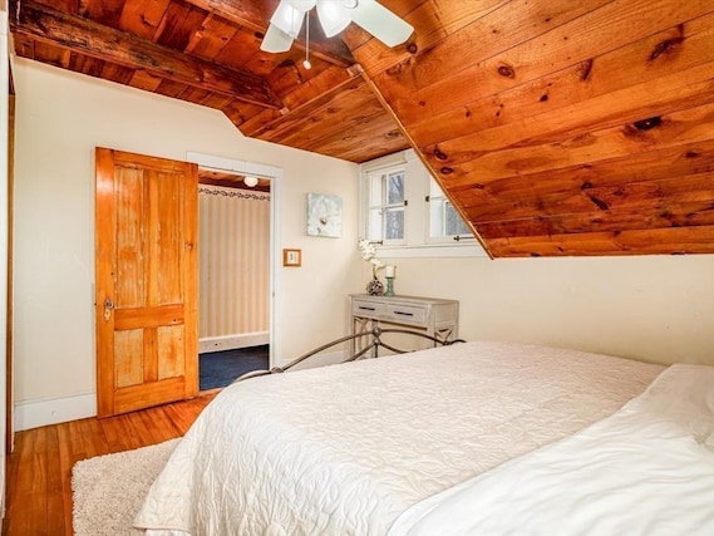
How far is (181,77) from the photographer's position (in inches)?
105

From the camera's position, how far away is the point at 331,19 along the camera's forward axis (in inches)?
64.0

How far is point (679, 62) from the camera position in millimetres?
1512

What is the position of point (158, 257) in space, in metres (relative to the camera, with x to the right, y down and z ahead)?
(-1.61, -0.08, 3.17)

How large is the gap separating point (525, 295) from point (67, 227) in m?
3.45

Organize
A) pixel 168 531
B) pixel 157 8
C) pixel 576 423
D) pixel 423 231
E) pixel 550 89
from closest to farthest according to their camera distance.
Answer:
pixel 576 423
pixel 168 531
pixel 550 89
pixel 157 8
pixel 423 231

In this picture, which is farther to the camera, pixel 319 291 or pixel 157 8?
pixel 319 291

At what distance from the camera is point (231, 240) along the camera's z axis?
18.0 feet

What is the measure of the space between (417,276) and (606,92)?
7.96 feet

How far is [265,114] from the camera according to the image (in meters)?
3.34

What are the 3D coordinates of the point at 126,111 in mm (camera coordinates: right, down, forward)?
(-1813, -1231, 3072)

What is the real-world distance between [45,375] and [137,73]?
2.27 m

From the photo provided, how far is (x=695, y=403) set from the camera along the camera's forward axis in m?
1.15

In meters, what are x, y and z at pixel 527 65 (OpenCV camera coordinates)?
(0.81, -0.95, 1.83)

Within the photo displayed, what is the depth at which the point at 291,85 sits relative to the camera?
2.97m

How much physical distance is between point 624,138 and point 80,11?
3071 millimetres

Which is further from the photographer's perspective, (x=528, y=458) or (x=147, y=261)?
(x=147, y=261)

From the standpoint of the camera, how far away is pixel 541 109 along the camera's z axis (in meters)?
1.95

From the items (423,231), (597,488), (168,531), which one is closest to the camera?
(597,488)

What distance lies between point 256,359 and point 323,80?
3.40m

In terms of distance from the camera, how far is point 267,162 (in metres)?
3.89

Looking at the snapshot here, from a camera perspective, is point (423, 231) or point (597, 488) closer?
point (597, 488)

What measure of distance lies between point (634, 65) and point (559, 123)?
0.40m
